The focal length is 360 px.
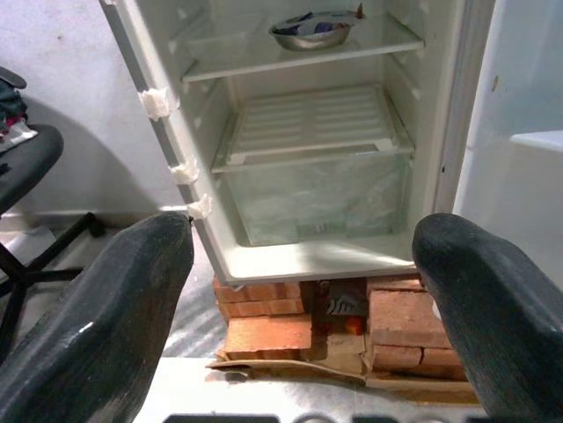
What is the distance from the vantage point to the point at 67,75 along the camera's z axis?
996 mm

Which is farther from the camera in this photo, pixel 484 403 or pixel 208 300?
pixel 208 300

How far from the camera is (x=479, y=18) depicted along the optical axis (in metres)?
0.356

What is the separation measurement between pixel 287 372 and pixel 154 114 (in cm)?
65.7

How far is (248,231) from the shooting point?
0.822 meters

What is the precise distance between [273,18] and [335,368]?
0.777m

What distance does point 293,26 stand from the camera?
622 millimetres

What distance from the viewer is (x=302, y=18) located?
65.4cm

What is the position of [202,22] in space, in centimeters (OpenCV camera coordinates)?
(-15.7, -36.7, 68.7)

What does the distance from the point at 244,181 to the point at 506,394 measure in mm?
674

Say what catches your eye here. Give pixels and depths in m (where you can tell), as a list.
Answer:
- white slatted cover [308, 122]: 0.740 m
- clear plastic crisper drawer [320, 198]
- black office chair [25, 167]: 0.881 m
- round steel bowl [311, 31]: 0.578 m

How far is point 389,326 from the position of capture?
70.9 cm

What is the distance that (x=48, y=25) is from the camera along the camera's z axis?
0.918 metres

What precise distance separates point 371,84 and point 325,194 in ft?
0.973

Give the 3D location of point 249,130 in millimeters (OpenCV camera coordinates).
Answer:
(-72, -170, 752)

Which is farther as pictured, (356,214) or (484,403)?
(356,214)

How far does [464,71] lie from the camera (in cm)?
40.4

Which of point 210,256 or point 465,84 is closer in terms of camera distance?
point 465,84
